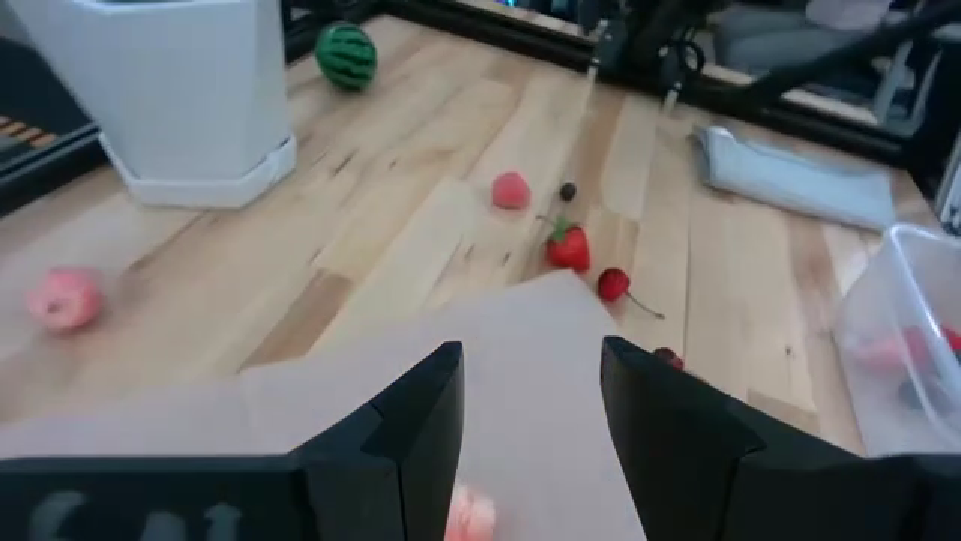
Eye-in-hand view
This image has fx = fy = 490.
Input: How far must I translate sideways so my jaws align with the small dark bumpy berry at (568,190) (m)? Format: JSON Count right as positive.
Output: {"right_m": 0.062}
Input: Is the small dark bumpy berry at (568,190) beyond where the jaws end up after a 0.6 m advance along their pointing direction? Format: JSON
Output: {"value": false}
